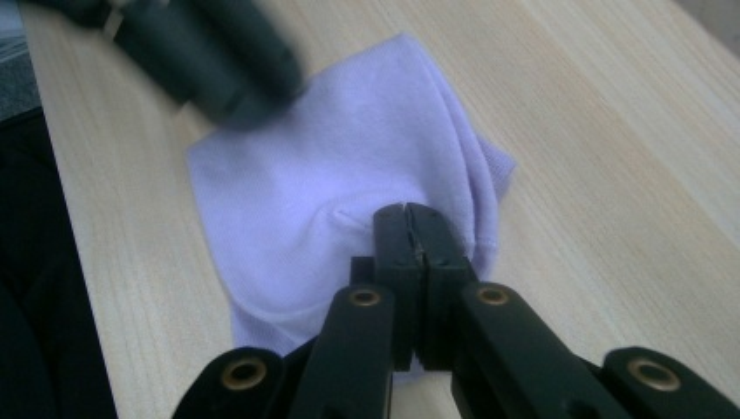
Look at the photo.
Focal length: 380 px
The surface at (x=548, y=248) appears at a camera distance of 12.2 centimeters.
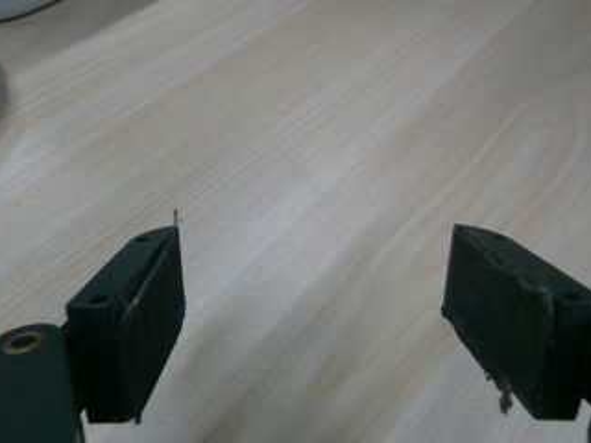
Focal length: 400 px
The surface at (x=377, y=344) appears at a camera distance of 12.6 centimeters.
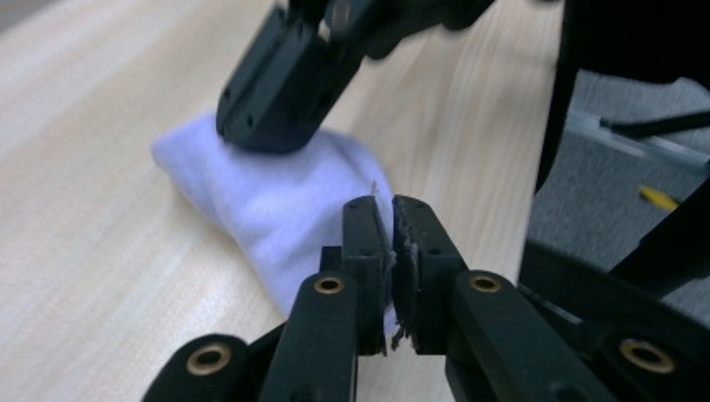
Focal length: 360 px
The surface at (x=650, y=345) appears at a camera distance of 5.6 centimeters.
